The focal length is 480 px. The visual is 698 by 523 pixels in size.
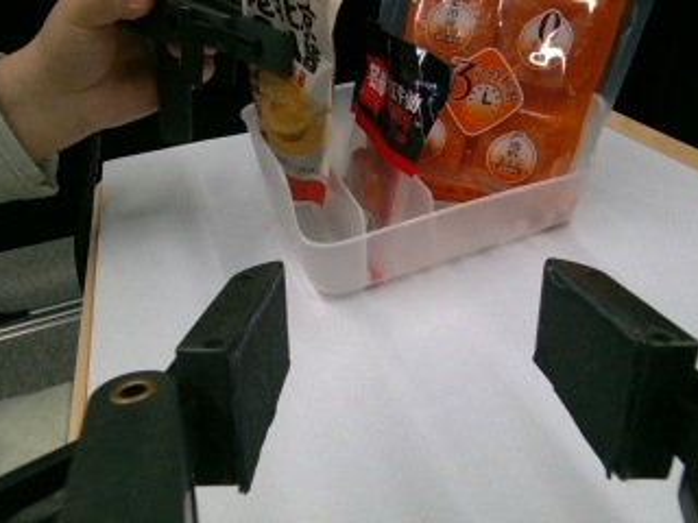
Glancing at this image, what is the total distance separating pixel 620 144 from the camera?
45.7 cm

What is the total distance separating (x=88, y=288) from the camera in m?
0.36

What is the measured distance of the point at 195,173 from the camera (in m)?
0.47

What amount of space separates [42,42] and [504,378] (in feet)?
1.14

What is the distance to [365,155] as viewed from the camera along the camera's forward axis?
1.071 ft

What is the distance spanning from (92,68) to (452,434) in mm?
316

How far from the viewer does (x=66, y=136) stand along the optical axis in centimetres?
34.6

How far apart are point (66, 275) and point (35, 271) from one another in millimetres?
108

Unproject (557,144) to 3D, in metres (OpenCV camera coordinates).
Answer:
(0.149, -0.083, 0.330)

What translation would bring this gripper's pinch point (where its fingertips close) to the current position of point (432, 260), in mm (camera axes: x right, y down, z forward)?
(43, -7, 212)

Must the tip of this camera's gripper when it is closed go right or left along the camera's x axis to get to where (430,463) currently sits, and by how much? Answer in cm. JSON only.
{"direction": "right", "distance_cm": 2.4}

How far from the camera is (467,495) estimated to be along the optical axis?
0.685 feet

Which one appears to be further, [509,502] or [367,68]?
[367,68]

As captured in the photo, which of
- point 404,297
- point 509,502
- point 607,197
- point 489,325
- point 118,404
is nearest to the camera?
point 118,404

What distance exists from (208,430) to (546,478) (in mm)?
194

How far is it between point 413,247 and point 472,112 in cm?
11.7

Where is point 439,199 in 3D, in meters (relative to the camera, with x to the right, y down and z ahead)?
(0.072, -0.049, 0.373)

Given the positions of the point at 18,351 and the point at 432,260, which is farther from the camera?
the point at 18,351

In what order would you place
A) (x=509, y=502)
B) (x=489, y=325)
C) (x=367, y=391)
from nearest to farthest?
(x=509, y=502)
(x=367, y=391)
(x=489, y=325)

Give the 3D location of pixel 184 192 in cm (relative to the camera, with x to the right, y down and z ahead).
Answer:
(-14.9, -6.3, 44.1)

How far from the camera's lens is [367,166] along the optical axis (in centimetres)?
32.3

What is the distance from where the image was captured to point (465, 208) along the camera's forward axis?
298mm

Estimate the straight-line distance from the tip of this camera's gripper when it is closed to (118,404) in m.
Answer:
0.07

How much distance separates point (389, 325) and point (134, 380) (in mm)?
234

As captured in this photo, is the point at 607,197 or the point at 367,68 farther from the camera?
the point at 607,197

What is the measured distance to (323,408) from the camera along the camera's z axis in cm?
25.2

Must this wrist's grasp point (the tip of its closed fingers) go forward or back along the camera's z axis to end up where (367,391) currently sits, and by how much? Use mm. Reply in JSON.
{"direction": "forward", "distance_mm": 146}
